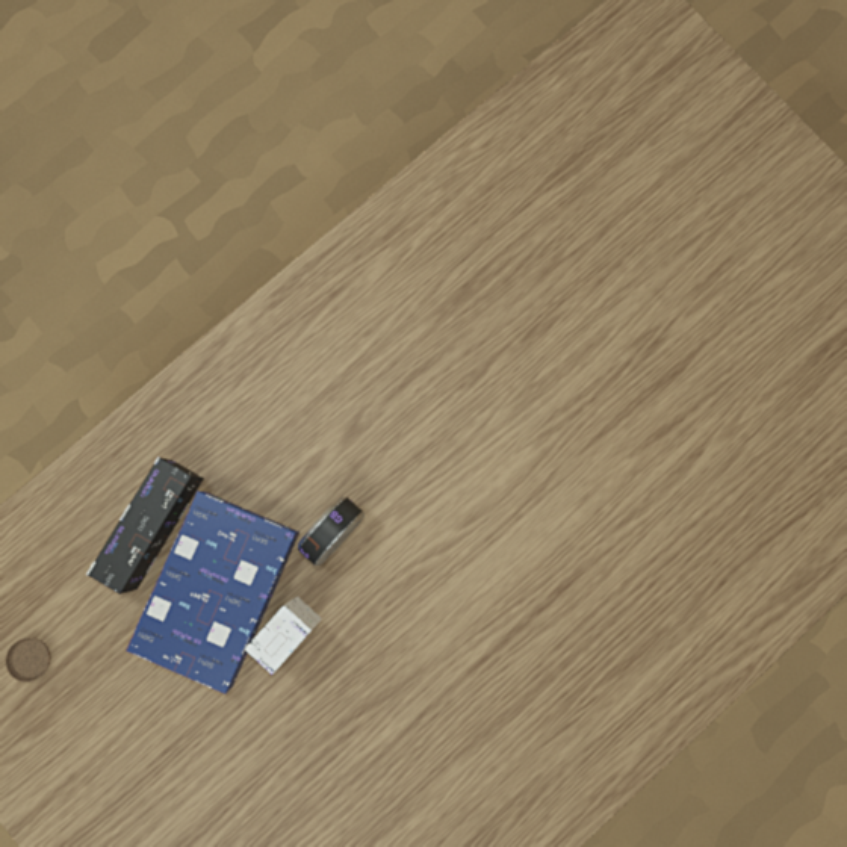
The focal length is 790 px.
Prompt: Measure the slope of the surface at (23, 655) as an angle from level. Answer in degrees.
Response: 1

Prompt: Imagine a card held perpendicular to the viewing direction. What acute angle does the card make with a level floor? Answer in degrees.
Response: 7

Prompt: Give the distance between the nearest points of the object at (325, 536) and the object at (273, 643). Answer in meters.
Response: 0.047

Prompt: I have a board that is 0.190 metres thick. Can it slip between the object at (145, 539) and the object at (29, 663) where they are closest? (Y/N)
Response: N

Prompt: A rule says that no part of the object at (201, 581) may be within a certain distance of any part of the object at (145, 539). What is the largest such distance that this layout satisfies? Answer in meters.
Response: 0.010

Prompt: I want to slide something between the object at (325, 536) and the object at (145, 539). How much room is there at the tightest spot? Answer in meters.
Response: 0.148

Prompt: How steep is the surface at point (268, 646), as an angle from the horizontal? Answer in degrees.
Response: 0

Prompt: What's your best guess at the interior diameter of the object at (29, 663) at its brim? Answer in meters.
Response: 0.050

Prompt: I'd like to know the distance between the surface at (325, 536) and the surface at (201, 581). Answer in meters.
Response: 0.166

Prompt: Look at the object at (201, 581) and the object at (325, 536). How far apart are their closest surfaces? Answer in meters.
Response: 0.010

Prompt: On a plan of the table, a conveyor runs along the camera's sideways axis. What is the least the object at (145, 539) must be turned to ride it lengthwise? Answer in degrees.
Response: 60

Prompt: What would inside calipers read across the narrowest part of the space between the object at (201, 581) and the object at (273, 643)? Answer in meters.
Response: 0.008

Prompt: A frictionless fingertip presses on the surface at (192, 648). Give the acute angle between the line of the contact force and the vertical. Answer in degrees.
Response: 0

